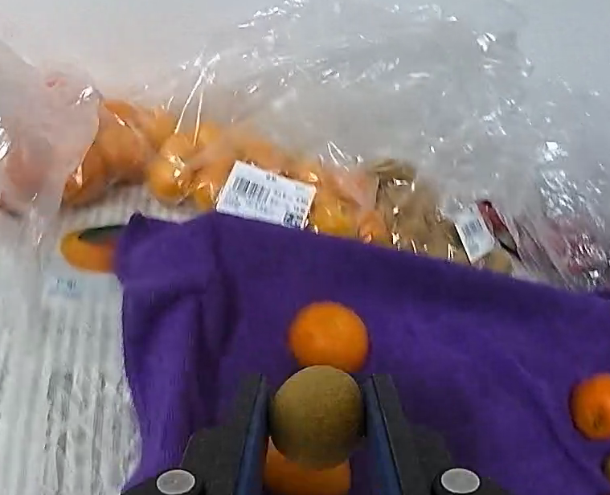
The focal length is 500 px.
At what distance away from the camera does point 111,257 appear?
0.267 m

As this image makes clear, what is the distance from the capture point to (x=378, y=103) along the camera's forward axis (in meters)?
0.362

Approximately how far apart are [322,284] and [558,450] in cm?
17.8

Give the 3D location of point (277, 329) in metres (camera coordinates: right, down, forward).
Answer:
(-0.015, 0.044, 0.264)

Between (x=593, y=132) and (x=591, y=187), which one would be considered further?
(x=591, y=187)

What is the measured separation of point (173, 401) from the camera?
179mm

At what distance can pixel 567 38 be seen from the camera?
408 millimetres

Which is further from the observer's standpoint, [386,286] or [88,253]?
[386,286]

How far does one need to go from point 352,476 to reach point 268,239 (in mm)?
135

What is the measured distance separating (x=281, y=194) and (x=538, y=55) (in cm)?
30.1

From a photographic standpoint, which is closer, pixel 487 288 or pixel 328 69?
pixel 487 288

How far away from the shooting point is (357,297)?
0.968 ft

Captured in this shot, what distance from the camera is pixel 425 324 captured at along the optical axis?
306 mm

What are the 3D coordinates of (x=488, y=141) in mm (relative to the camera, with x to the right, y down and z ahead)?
(147, -86, 373)

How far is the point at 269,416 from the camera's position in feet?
0.360

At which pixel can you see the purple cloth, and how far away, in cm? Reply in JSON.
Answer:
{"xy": [468, 338], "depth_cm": 30.6}

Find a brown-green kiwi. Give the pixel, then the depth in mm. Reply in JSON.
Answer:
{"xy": [316, 412], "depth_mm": 105}

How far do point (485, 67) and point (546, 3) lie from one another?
106 mm

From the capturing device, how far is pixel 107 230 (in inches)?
11.15
